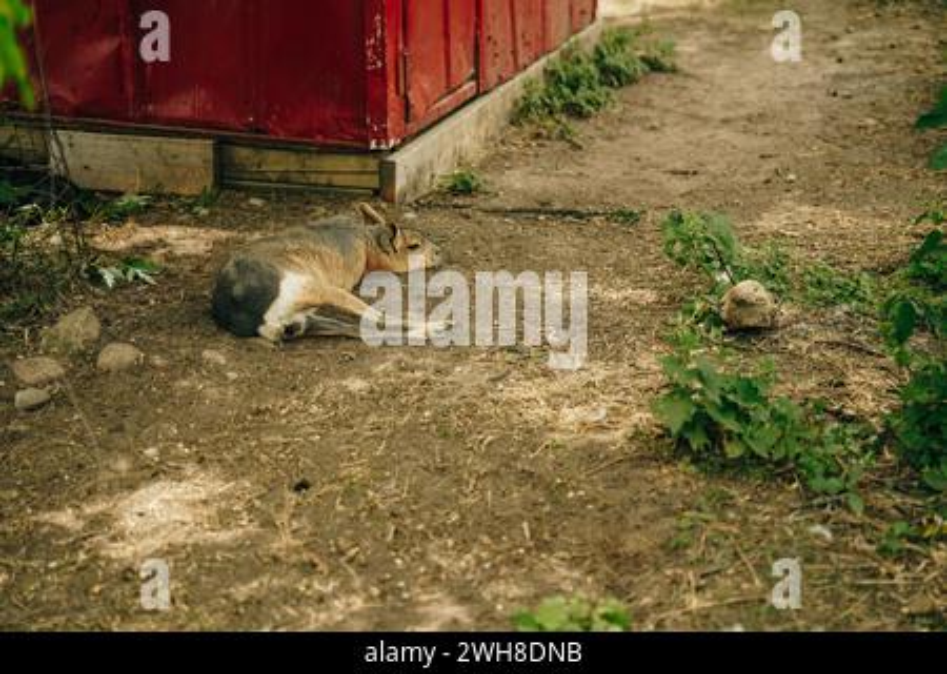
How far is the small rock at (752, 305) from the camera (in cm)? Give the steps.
Edges: (721, 305), (777, 305)
Physical size ≈ 28.7 cm
Apparent size = 777 - 721 = 56 px
Focal length ≈ 1200 px
Distance from the camera = focal length × physical size / apparent size = 1200 × 28.7 / 56 = 615.0 cm
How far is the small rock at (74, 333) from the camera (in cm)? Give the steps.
Edges: (41, 347), (100, 319)
Physical size ≈ 33.9 cm
Apparent size = √((100 - 41)² + (347 - 319)²) = 65 px
Distance from the camera = focal length × physical size / apparent size = 1200 × 33.9 / 65 = 625.8 cm
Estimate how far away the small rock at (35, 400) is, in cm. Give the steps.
Edges: (13, 401), (51, 396)
Physical size ≈ 18.1 cm
Apparent size = √((51 - 13)² + (401 - 396)²) = 38 px
Distance from the camera = focal length × physical size / apparent size = 1200 × 18.1 / 38 = 571.6 cm
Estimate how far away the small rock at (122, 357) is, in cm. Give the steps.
Edges: (97, 357), (143, 357)
Physical size ≈ 23.2 cm
Apparent size = 143 - 97 = 46 px
Distance from the camera = focal length × physical size / apparent size = 1200 × 23.2 / 46 = 605.2 cm
